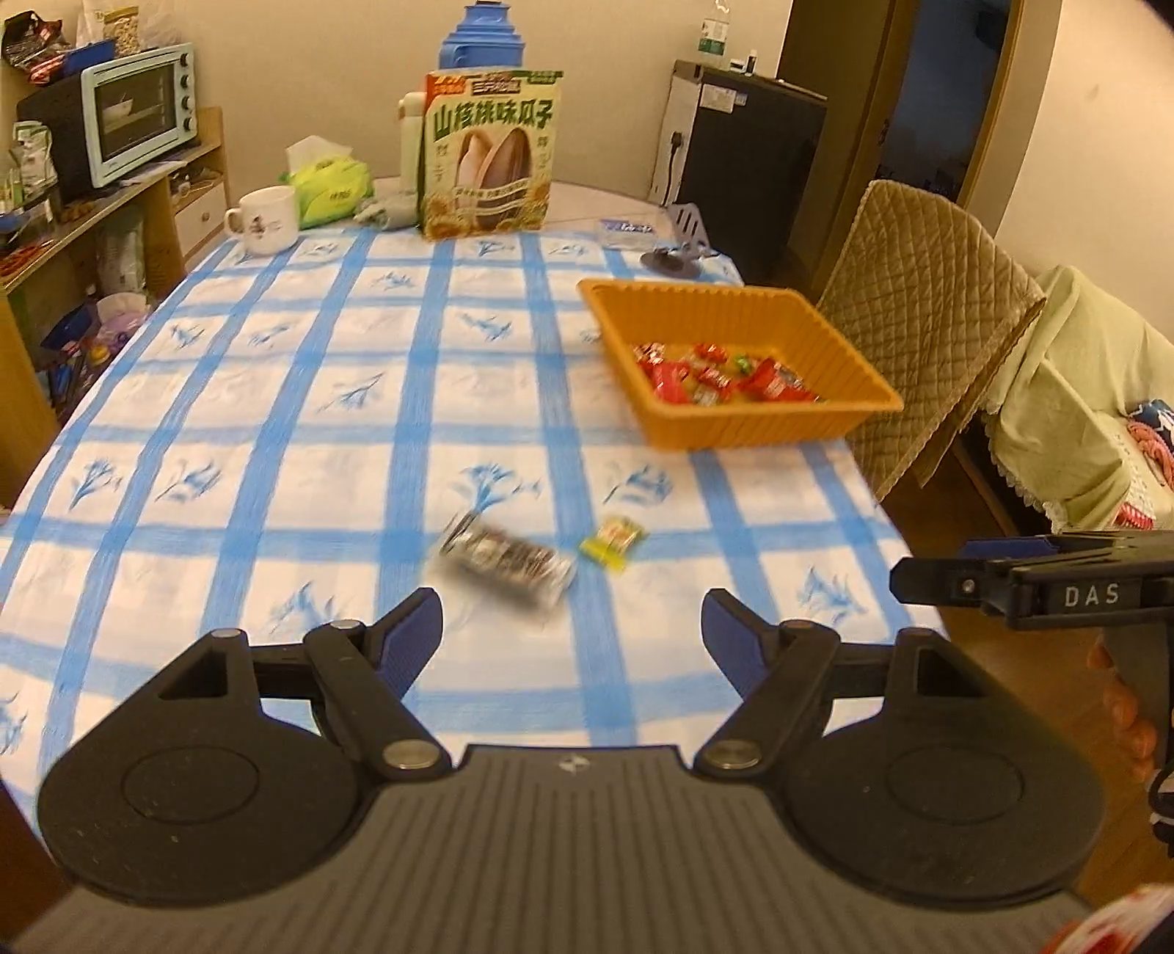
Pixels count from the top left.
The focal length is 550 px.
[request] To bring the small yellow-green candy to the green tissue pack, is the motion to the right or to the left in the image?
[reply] left
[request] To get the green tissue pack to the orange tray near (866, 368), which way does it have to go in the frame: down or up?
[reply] down
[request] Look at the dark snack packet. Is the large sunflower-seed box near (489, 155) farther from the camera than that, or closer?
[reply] farther
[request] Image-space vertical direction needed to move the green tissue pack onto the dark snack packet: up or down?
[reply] down
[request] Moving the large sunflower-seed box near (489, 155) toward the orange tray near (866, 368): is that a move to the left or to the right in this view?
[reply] right
